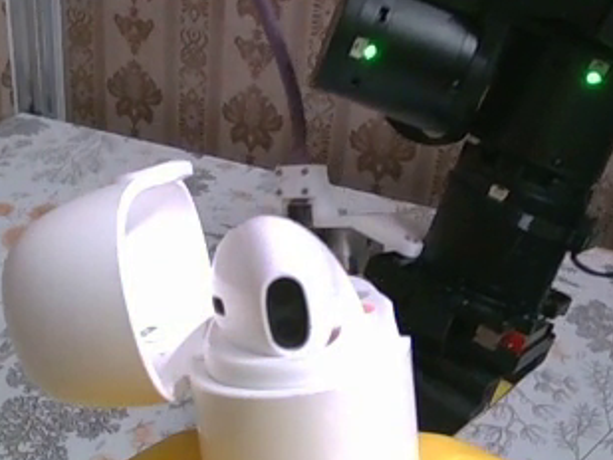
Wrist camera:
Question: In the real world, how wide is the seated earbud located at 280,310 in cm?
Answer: 1.2

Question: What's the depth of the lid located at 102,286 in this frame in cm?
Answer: 6.7

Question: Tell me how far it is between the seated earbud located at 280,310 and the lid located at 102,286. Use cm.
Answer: 1.6

